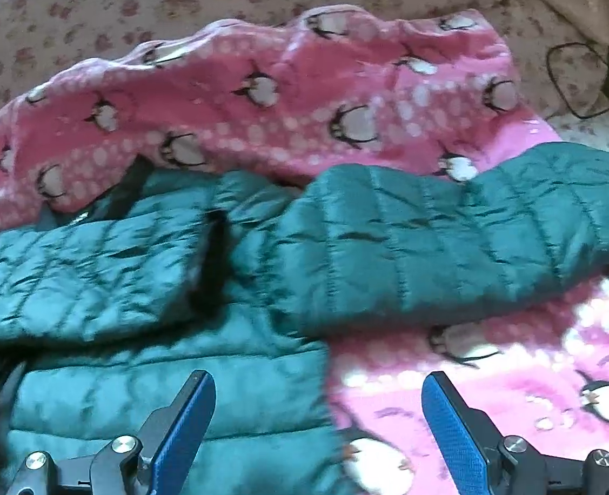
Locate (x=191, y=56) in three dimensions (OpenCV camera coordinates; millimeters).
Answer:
(-115, -199, 290)

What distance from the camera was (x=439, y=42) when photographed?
1.054 feet

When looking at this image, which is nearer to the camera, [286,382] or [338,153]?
[286,382]

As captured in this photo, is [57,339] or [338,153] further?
[338,153]

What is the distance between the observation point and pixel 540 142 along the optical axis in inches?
11.22

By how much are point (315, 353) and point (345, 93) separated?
279 mm

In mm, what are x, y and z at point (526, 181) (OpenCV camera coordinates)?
(195, -65, 247)

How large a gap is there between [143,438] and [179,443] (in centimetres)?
1.0

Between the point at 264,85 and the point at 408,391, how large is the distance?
311mm

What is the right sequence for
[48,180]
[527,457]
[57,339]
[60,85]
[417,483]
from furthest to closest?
[48,180] > [60,85] > [57,339] > [417,483] > [527,457]

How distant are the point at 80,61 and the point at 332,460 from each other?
49.3cm

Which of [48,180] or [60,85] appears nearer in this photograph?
[60,85]

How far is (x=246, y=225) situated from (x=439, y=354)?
180 millimetres

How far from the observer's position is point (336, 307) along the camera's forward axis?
184 millimetres

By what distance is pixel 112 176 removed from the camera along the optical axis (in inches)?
13.27

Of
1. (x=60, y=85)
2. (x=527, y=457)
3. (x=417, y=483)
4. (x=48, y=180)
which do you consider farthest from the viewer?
(x=48, y=180)

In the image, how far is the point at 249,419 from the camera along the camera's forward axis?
137 mm

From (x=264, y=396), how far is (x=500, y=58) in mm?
420

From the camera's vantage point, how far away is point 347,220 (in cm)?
22.4

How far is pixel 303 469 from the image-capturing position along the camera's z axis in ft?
0.38

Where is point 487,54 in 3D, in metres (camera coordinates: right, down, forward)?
(0.212, -0.239, 0.307)

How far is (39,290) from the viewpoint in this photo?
0.19 metres

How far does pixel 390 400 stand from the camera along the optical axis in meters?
0.17
